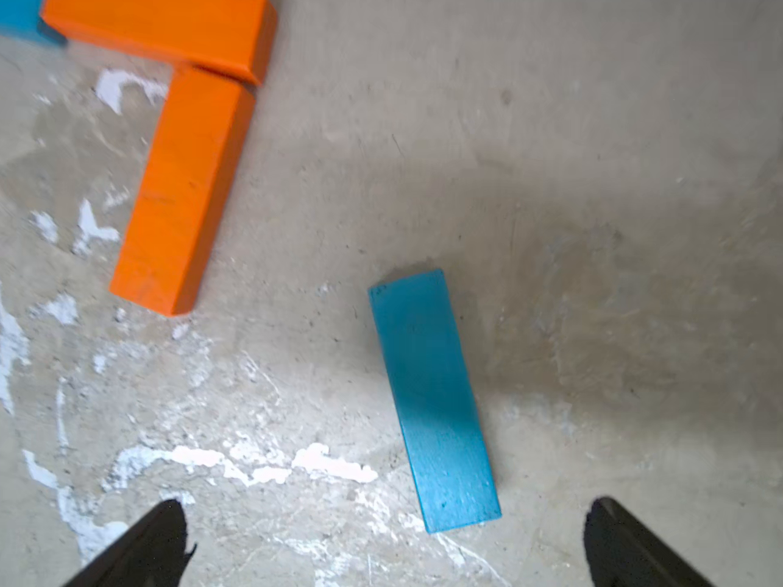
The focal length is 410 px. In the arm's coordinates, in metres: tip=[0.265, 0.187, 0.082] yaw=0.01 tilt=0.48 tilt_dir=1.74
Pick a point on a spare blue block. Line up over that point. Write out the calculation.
Spare blue block: pixel (431, 398)
Spot straight below the gripper: (399, 434)
Offset right in the picture ≈ 0.012 m
Offset up in the picture ≈ 0.013 m
Picture right, in the arm's axes = (cos(yaw), sin(yaw)) = (cos(0.01), sin(0.01)) = (1.000, 0.010)
Picture up, in the arm's axes = (-sin(yaw), cos(yaw)) = (-0.010, 1.000)
Move = offset right × picture right + offset up × picture up = 0.012 × (1.000, 0.010) + 0.013 × (-0.010, 1.000) = (0.012, 0.013) m
New position = tip + move = (0.265, 0.187) + (0.012, 0.013) = (0.277, 0.200) m
Distance to move = √(0.012² + 0.013²) = 0.018 m
Already lined up (within 0.02 m)? 0.018 < 0.02, so yes
